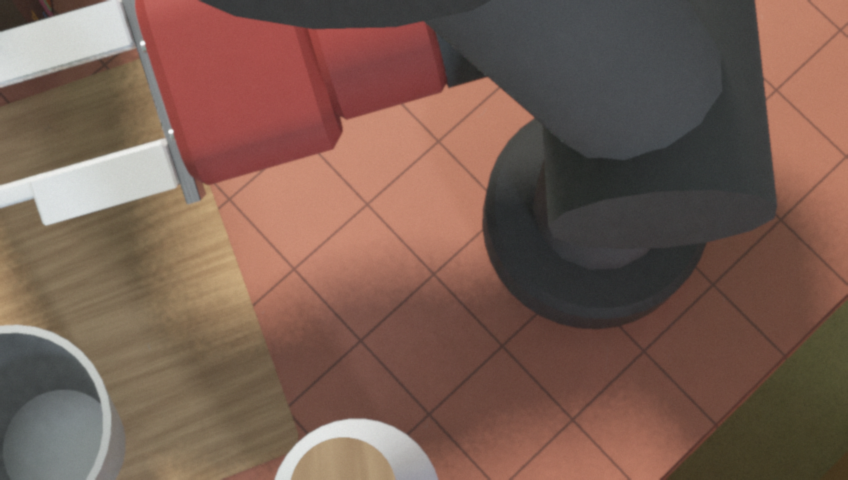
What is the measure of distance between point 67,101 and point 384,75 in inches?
8.69

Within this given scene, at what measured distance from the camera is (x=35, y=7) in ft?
1.953

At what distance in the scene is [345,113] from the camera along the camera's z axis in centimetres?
48.7

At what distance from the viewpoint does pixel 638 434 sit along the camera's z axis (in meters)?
0.590

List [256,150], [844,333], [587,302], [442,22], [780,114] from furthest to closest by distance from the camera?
[844,333], [780,114], [587,302], [256,150], [442,22]

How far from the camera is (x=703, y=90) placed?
403 mm

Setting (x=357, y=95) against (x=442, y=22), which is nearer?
(x=442, y=22)

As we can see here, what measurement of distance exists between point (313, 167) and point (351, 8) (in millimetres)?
358

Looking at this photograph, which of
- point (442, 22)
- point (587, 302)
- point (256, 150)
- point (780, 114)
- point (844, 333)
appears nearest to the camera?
point (442, 22)

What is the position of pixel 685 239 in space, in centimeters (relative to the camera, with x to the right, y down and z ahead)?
(9.6, 0.0, 47.0)

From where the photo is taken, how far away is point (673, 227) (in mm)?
452

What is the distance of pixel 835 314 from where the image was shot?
1.449 meters

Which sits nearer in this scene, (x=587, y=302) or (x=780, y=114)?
(x=587, y=302)

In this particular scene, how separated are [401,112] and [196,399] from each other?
170 mm

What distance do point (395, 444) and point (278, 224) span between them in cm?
20.3

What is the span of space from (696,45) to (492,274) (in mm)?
239

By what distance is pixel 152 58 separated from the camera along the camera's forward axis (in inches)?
18.54

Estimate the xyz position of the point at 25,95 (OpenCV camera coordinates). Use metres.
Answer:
(-0.196, -0.071, 0.627)

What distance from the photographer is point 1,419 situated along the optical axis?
574 mm

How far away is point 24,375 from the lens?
0.560 m

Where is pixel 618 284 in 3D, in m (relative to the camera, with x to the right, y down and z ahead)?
(0.087, 0.020, 0.571)

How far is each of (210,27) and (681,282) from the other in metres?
0.242

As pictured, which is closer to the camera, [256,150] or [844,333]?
[256,150]
